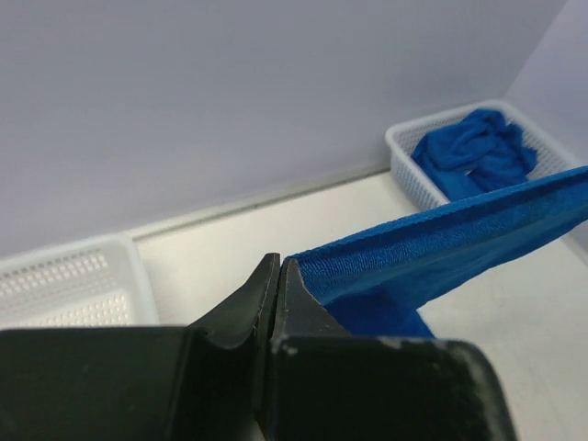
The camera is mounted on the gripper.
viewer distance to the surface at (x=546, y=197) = 20.9 centimetres
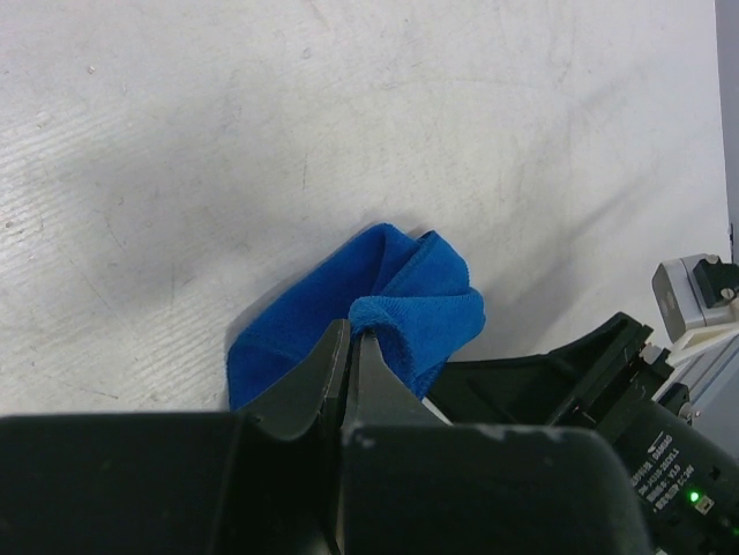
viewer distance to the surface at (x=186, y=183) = 21.2 centimetres
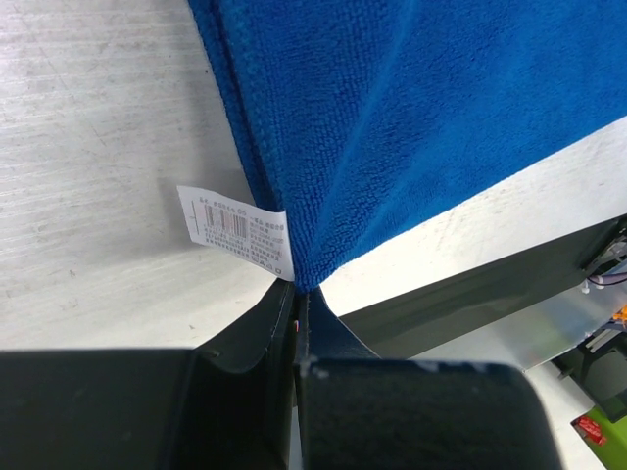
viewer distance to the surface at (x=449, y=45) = 12.9 centimetres
